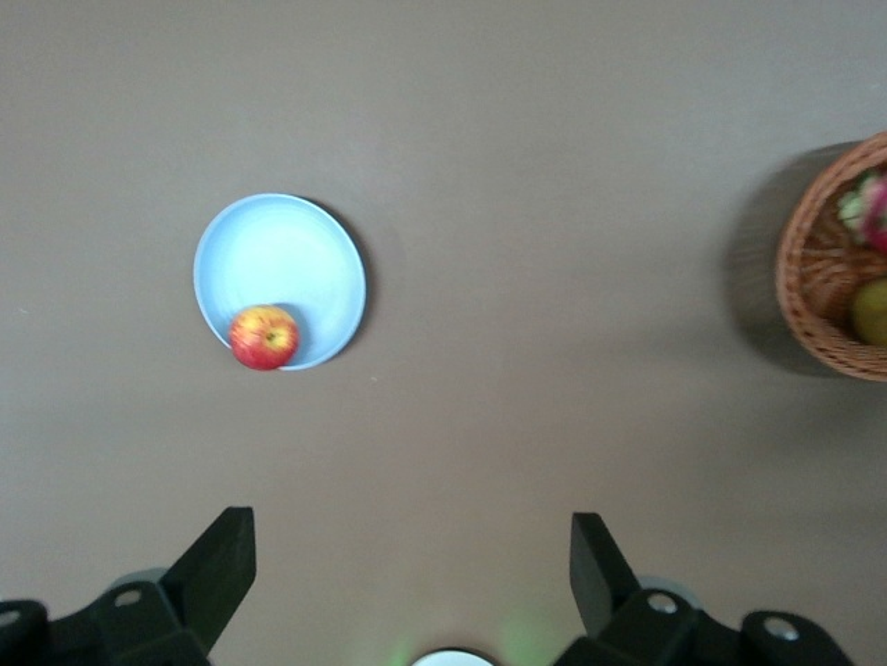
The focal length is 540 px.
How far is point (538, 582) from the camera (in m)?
0.683
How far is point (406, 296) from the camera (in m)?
0.620
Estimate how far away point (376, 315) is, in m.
0.628
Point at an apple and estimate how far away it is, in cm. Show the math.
Position in the image: (262, 337)
Edge pixels: (229, 337), (298, 337)
Size in pixels = 298 − 229 = 69 px
Real size ≈ 7.4 cm
Distance from the camera = focal length × real size / size in pixels = 540 × 7.4 / 69 = 57.9 cm
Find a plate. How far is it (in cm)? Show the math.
Position in the image: (286, 257)
Edge pixels: (199, 245), (363, 312)
Size in pixels = √((363 − 199)² + (312 − 245)²) = 177 px
Real size ≈ 20.4 cm
Distance from the camera = focal length × real size / size in pixels = 540 × 20.4 / 177 = 62.2 cm
